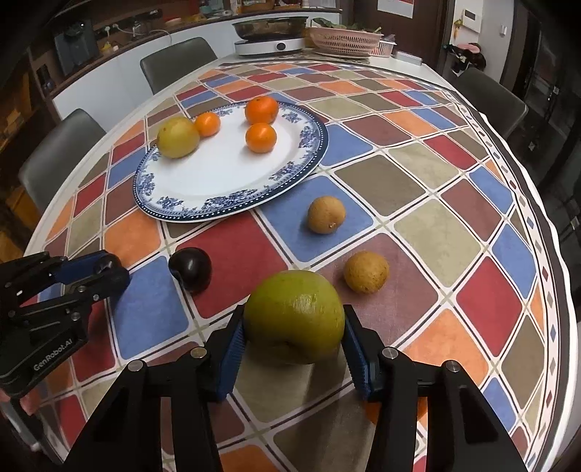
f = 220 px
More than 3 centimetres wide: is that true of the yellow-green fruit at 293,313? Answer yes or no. yes
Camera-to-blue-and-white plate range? approximately 19.3 centimetres
